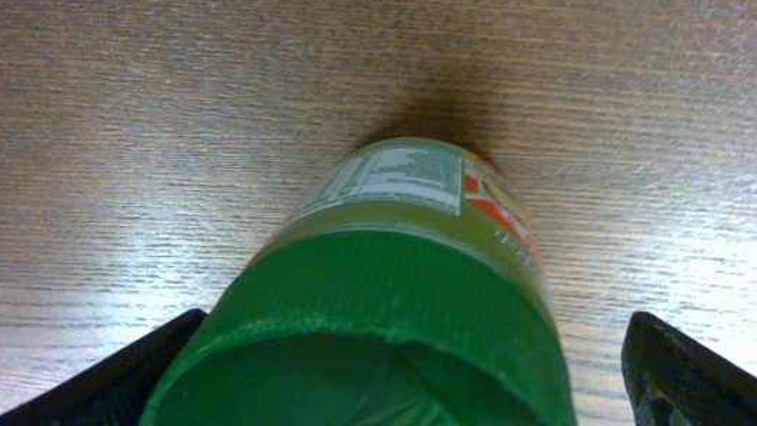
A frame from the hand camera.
**Question:** What's the offset between my fingertips and the green-lidded jar, per axis of my own frame (cm)? Answer in JSON. Positive means right and down and forward.
**Answer:** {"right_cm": -0.4, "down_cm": -2.8, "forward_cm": -2.6}

